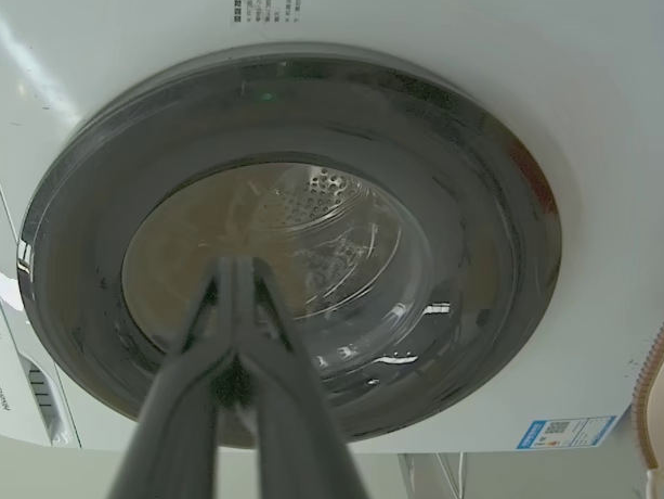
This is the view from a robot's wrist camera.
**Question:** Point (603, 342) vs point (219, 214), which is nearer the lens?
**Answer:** point (219, 214)

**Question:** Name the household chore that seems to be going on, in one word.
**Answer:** Laundry

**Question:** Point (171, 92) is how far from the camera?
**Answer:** about 345 millimeters

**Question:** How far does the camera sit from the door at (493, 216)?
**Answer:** about 471 millimeters

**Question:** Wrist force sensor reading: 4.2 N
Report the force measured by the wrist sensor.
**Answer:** The wrist sensor measures a force of 4.2 N.

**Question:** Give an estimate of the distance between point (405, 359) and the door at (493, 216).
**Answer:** about 205 millimeters

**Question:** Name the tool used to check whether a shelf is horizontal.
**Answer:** a spirit level

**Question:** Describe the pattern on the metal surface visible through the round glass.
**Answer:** small round holes

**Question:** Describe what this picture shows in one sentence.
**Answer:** A dark two-fingered gripper is in front of the round, dark-rimmed door of a white front-loading washing machine.

